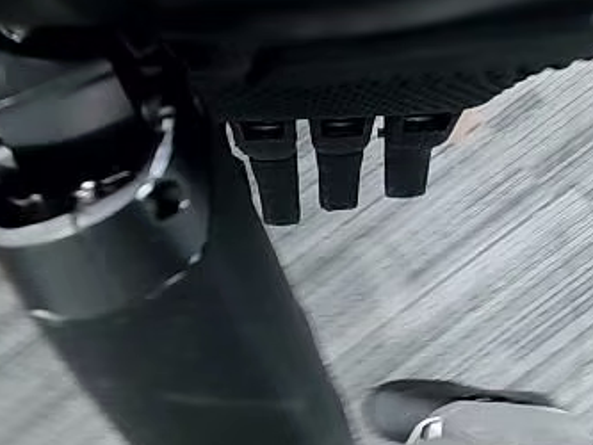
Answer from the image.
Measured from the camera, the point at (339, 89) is 76 millimetres away.
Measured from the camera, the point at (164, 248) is 66 millimetres away.
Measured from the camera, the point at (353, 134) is 122 millimetres away.
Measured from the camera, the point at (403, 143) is 128 millimetres away.
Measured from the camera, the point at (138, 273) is 66 millimetres away.
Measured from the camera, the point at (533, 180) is 590 millimetres away.
